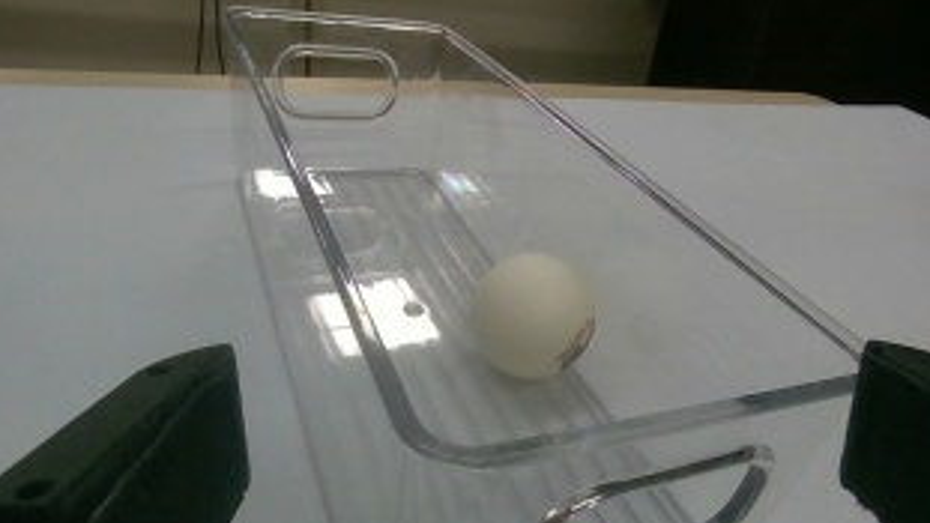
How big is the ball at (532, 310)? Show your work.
Actual span ≈ 4.0 cm
Edges: (532, 252), (532, 381)
Span in pixels = 381 - 252 = 129 px
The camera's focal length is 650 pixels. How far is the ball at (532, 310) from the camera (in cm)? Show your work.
Depth = focal length · actual span / span in pixels = 650 · 4.0 / 129 = 20.2 cm
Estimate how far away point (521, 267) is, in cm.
20.3
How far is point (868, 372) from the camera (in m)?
0.076
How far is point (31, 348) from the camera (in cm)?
20.1
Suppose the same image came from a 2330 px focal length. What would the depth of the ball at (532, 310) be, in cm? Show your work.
Depth = focal length · actual span / span in pixels = 2330 · 4.0 / 129 = 72.2 cm
